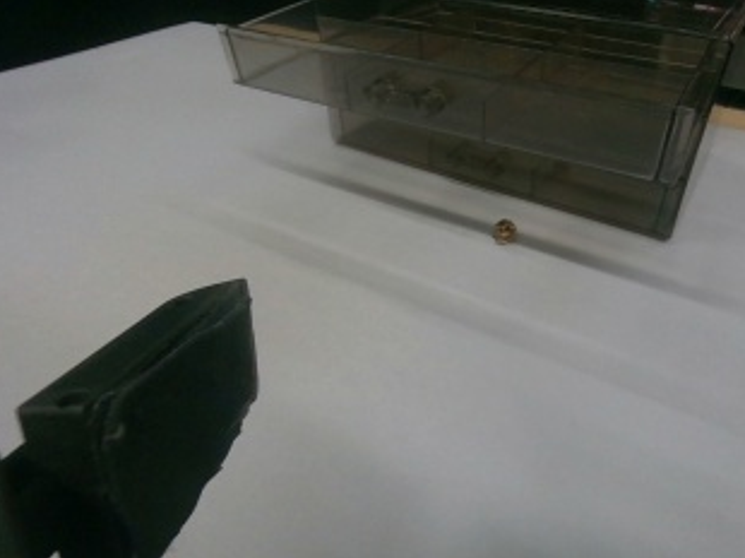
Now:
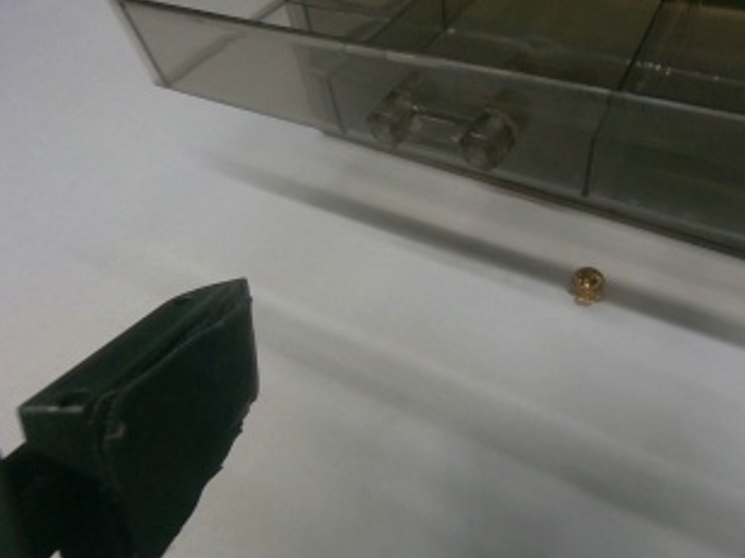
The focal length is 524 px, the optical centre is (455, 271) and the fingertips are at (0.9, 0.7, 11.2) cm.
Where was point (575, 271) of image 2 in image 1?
[497, 222]
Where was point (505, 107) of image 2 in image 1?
[440, 87]
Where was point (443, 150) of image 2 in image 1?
[405, 113]
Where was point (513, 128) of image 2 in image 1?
[442, 98]
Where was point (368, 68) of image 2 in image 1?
[368, 69]
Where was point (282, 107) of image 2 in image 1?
[314, 95]
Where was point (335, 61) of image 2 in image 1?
[349, 66]
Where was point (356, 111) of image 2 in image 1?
[358, 88]
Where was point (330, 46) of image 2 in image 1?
[346, 51]
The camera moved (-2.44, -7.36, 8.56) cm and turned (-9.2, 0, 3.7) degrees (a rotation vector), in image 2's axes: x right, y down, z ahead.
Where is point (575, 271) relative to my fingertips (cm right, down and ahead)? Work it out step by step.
In image 1: (497, 222)
Lens distortion: small
Corrected for the turn = (497, 222) rotated by (9.2, 0, -3.7) degrees = (492, 132)
Parallax in y = 132 − 271 = -139 px
Pixels from centre = 132 − 271 = -139 px
Depth = (focal length × move down − pixels from centre × move ahead) / parallax = (524 × (-7.36) − (-139) × 8.56) / (-139) = (-3856.64 − (-1189.84)) / (-139) = -2666.8 / (-139) = 19.2 cm
Right of the camera = (x − centre x) × depth / focal length = (575 − 455) × 19.2 / 524 = 4.4 cm
Down from the camera = (y − centre y) × depth / focal length = (271 − 271) × 19.2 / 524 = 0.0 cm
From the fingertips = (right, down, depth) − fingertips = (4.4, 0.0, 19.2) − (0.9, 0.7, 11.2) = (3.5, -0.7, 8.0) cm
Is that point where the fingertips would close? no
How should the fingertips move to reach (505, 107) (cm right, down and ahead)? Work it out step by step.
In image 1: (440, 87)
Lens distortion: small
Corrected for the turn = (440, 87) rotated by (9.2, 0, -3.7) degrees = (423, -13)
Parallax in y = -13 − 107 = -120 px
Pixels from centre = -13 − 271 = -284 px
Depth = (focal length × move down − pixels from centre × move ahead) / parallax = (524 × (-7.36) − (-284) × 8.56) / (-120) = (-3856.64 − (-2431.04)) / (-120) = -1425.6 / (-120) = 11.9 cm
Right of the camera = (x − centre x) × depth / focal length = (505 − 455) × 11.9 / 524 = 1.1 cm
Down from the camera = (y − centre y) × depth / focal length = (107 − 271) × 11.9 / 524 = -3.7 cm
From the fingertips = (right, down, depth) − fingertips = (1.1, -3.7, 11.9) − (0.9, 0.7, 11.2) = (0.2, -4.4, 0.7) cm
Is that point where the fingertips would close? no
